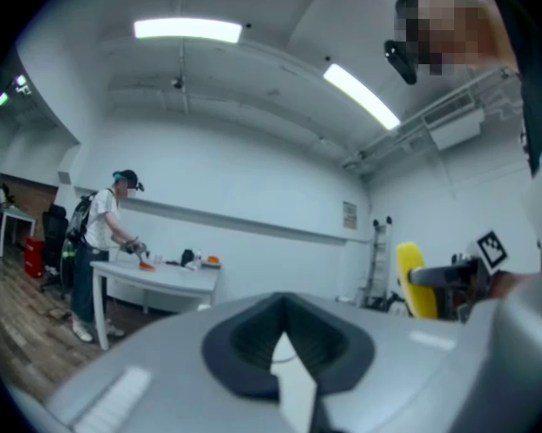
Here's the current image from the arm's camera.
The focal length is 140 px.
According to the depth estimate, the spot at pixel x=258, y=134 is 7.6 ft from the camera.
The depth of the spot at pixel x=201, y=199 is 6.1 ft.
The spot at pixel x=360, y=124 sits 6.6 ft from the camera.
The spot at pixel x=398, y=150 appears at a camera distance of 7.6 ft.
